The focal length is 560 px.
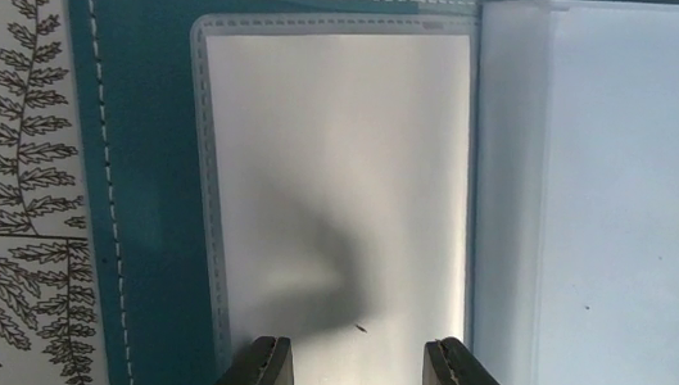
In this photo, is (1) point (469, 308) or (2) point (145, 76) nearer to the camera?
(2) point (145, 76)

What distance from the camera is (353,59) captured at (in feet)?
0.34

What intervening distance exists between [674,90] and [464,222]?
52 millimetres

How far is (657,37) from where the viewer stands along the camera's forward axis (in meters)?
0.11

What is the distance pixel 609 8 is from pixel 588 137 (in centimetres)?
2.6

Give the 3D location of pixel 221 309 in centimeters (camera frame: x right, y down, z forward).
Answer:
(-2.2, 2.1, 10.3)

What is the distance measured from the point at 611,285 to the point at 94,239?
0.342ft

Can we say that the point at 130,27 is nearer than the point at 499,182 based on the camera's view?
Yes

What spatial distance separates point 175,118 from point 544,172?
0.232 feet

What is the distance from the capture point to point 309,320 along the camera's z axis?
10.8 cm

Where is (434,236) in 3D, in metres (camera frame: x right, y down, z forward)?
(0.020, 0.009, 0.115)

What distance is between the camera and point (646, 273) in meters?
0.12

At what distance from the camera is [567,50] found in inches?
4.12

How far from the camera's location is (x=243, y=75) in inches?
3.77

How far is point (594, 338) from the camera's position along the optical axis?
12.2 centimetres

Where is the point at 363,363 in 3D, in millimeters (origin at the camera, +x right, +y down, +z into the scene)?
(5, 35, 114)

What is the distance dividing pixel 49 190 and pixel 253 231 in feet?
0.11

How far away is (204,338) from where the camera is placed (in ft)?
0.34

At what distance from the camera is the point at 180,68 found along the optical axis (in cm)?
9.2

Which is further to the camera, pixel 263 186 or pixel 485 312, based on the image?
pixel 485 312
